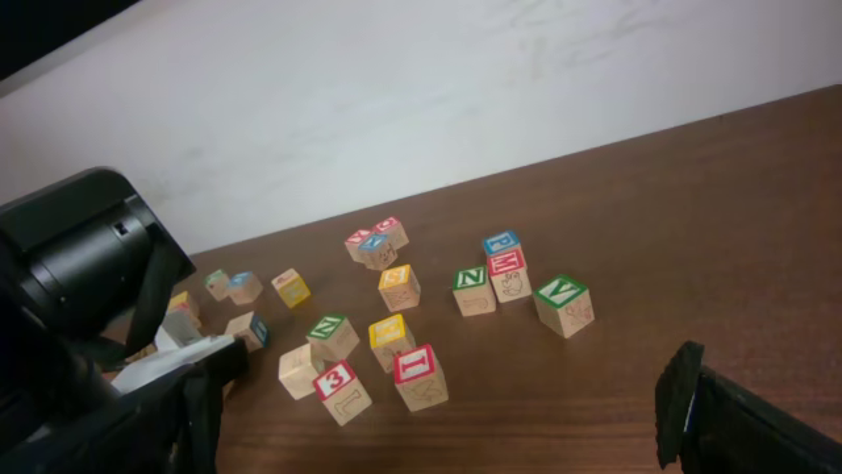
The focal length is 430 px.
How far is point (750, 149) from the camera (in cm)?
43.9
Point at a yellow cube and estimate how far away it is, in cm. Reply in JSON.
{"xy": [291, 287], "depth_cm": 50.1}
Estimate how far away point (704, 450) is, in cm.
8.0
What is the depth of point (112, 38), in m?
0.625
